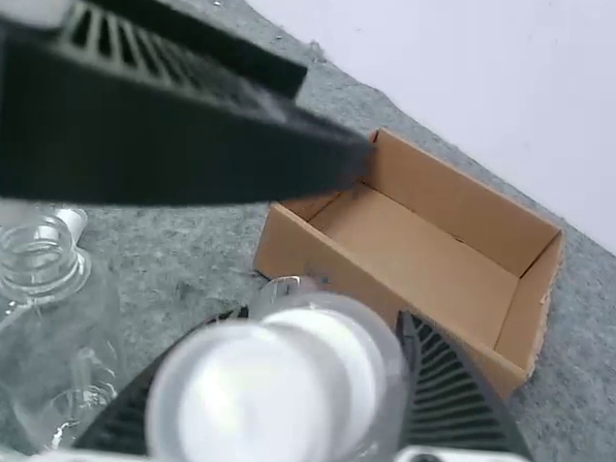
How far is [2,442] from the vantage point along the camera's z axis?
0.611 ft

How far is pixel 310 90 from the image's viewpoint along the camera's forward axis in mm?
463

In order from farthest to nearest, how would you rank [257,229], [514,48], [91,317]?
1. [514,48]
2. [257,229]
3. [91,317]

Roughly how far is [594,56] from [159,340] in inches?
16.06

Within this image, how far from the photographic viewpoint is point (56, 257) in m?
0.249

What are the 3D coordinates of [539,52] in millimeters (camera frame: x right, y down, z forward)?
(203, -157, 408)

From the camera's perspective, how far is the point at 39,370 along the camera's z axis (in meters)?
0.209

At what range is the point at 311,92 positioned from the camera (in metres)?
0.460

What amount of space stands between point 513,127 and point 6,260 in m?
0.416

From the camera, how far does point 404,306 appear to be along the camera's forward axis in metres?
0.227

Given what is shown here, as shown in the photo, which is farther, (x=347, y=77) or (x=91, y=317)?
(x=347, y=77)

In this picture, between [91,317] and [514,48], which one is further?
[514,48]

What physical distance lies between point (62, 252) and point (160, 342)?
0.247 feet

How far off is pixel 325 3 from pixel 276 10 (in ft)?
0.244

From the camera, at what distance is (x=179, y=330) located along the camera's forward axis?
23.9cm

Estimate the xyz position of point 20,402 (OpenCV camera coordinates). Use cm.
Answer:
(-12.1, 7.2, 19.8)

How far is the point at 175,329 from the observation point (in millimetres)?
239

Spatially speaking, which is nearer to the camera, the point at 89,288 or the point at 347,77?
the point at 89,288

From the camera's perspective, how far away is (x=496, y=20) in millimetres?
417

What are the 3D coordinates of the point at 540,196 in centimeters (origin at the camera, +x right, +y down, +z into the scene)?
(22.2, -3.3, 44.5)

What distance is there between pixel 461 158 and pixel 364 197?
15.0cm

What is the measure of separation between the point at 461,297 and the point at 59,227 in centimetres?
24.9

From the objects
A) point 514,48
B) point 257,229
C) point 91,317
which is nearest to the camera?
point 91,317
